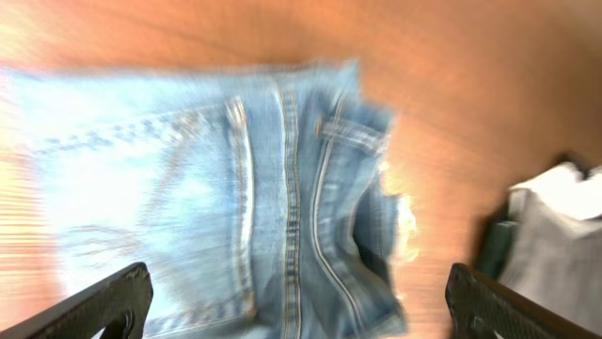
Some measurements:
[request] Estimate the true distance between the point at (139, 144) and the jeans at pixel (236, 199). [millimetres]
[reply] Around 81 millimetres, point to point.
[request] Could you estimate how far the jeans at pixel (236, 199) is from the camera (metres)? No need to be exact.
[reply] Its depth is about 0.25 metres.
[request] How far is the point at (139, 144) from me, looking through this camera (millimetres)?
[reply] Somewhere near 208 millimetres.
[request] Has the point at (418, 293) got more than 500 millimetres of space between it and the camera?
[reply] Nope.
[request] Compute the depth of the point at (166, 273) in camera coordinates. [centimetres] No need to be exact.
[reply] Close to 23 centimetres.
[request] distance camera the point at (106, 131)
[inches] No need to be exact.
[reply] 8 inches, roughly.
